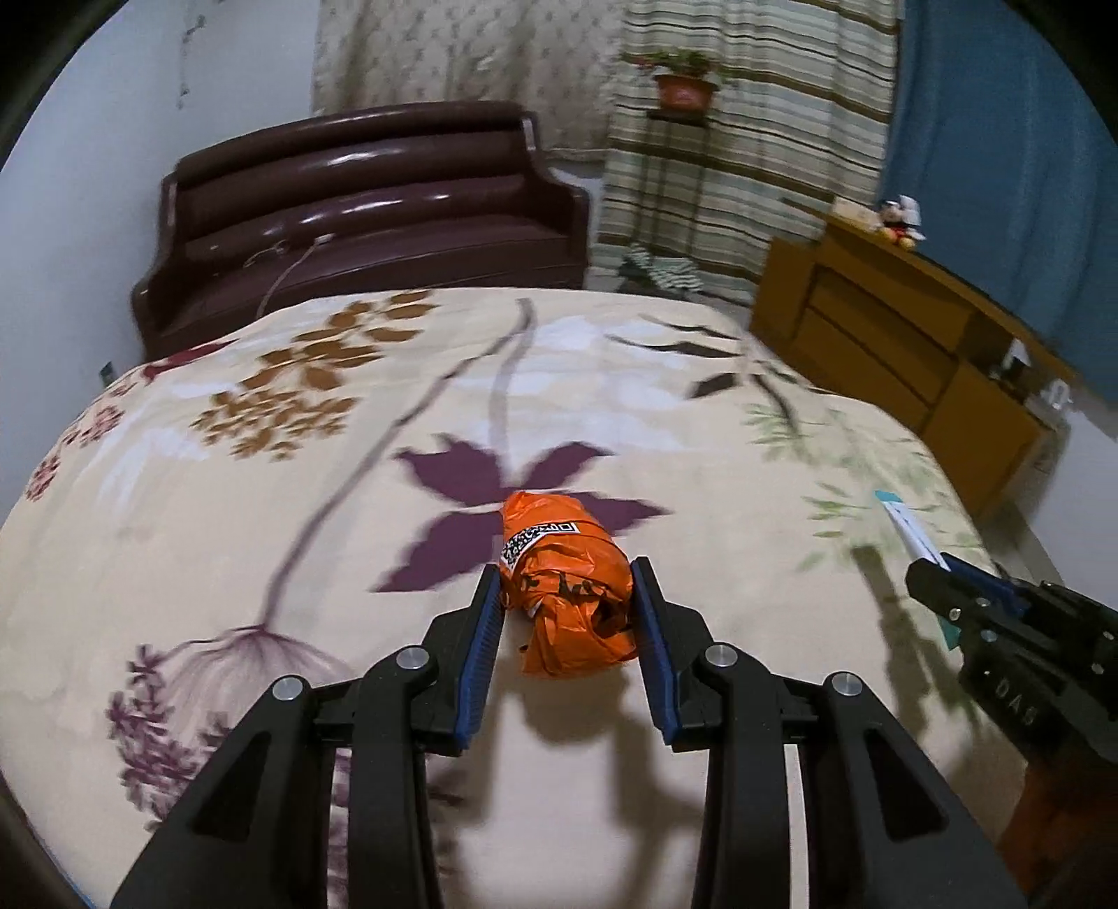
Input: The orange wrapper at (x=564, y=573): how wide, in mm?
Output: ~32 mm
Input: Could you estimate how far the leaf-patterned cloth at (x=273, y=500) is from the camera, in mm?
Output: ~182 mm
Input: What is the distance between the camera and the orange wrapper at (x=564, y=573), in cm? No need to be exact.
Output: ~10 cm
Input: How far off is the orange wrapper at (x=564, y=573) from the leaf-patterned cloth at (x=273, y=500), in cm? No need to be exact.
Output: ~17 cm
